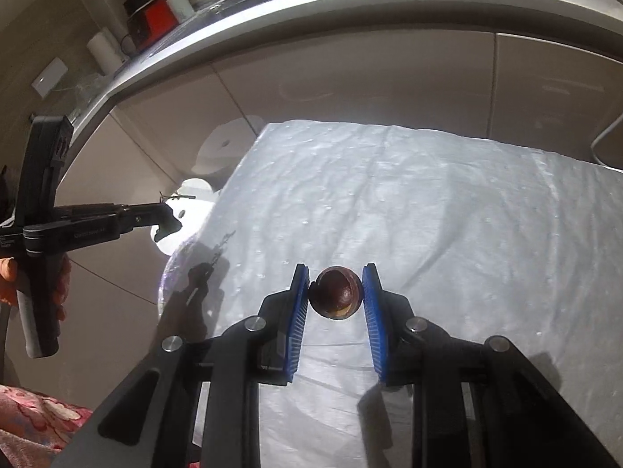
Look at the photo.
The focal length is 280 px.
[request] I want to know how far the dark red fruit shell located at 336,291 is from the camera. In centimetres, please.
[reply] 11.7
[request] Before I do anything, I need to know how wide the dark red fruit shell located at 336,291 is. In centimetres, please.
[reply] 2.3
